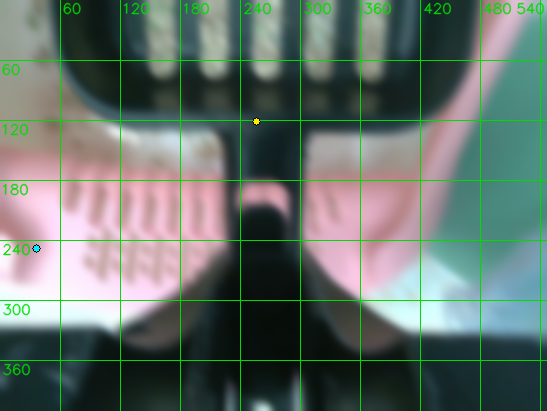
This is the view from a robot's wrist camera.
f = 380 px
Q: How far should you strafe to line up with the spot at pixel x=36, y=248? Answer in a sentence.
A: Lining my fingers up with the spot at pixel x=36, y=248 takes a sideways move of 0.108 meters left.
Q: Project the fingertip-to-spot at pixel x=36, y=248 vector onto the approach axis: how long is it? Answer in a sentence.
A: In the gripper's forward direction, the gap from the tips to the spot at pixel x=36, y=248 measures 0.016 meters.
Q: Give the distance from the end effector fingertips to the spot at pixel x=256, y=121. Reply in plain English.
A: Straight-line range from the fingertips to the spot at pixel x=256, y=121: 0.066 meters.
